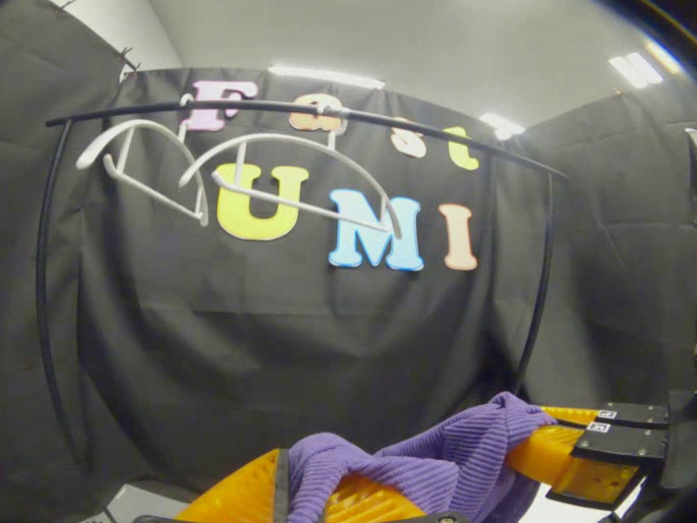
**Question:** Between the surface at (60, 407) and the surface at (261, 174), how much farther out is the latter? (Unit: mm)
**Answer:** 700mm

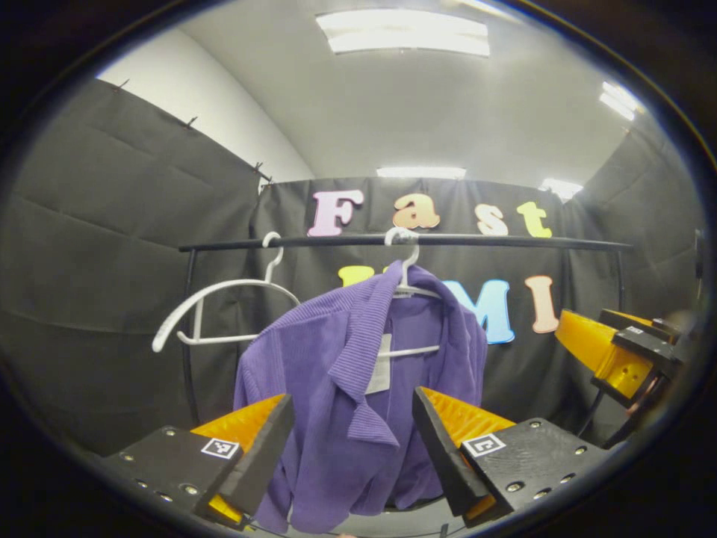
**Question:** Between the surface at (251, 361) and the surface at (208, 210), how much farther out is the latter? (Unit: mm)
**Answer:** 746mm

